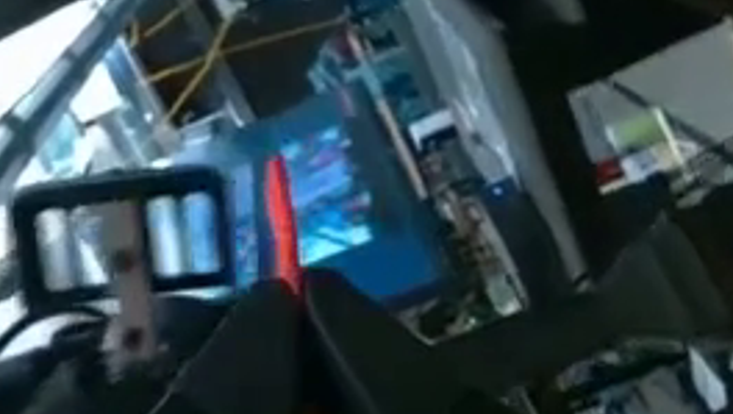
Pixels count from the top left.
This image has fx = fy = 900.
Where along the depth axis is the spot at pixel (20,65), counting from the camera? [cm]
Estimated at 426.2 centimeters.

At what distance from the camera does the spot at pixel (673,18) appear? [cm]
That's 95.7 centimeters.

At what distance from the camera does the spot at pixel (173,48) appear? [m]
4.565 meters or so.

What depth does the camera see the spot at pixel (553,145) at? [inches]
The camera is 38.7 inches from the spot at pixel (553,145).

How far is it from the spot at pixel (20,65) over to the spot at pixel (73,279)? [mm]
~4418 millimeters

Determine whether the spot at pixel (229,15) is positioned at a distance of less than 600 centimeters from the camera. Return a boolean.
True

